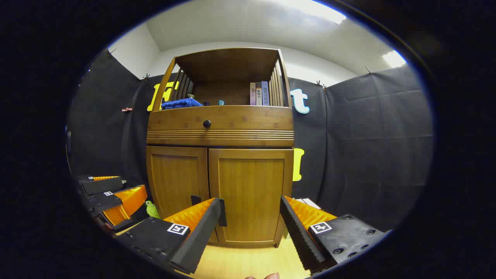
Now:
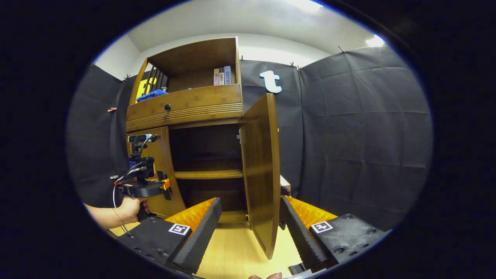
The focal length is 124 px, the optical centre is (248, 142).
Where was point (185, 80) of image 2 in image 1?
[214, 89]
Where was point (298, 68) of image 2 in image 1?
[324, 88]
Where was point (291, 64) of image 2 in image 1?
[317, 83]
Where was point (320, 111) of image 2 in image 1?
[344, 134]
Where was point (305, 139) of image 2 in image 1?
[327, 161]
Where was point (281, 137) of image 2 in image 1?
[305, 159]
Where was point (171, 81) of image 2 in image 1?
[197, 88]
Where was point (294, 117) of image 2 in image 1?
[318, 138]
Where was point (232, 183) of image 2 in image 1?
hidden
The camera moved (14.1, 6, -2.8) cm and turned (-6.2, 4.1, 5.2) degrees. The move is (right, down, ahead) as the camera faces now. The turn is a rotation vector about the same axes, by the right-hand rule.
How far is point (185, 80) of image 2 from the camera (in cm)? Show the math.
Match in image 1: (214, 89)
Lens distortion: too large to triangulate
Depth ≈ 74.4 cm
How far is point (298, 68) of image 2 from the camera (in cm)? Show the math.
Match in image 1: (324, 88)
Lens distortion: too large to triangulate
Depth ≈ 107.3 cm
